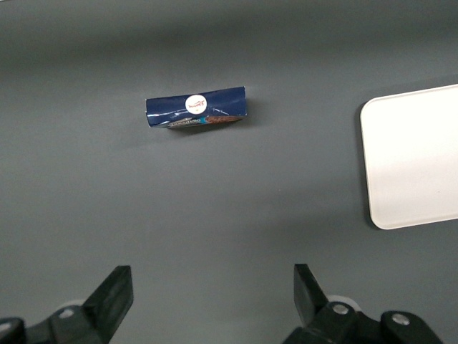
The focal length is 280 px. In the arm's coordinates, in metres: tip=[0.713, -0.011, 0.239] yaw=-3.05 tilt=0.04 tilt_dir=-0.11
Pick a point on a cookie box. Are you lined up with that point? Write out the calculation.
Cookie box: at (196, 108)
Spot straight below the gripper: (231, 172)
Error right in the image ≈ -0.048 m
Error up in the image ≈ 0.113 m
Image right, in the arm's axes = (cos(yaw), sin(yaw)) = (cos(-3.05), sin(-3.05)) = (-0.996, -0.091)
Image up, in the arm's axes = (-sin(yaw), cos(yaw)) = (0.091, -0.996)
Move = error right × image right + error up × image up = -0.048 × (-0.996, -0.091) + 0.113 × (0.091, -0.996) = (0.058, -0.108) m
Target = tip + move = (0.713, -0.011) + (0.058, -0.108) = (0.771, -0.119) m
Length of the move = √(0.058² + (-0.108)²) = 0.123 m
Lined up (within 0.02 m)? 0.123 ≥ 0.02, so no
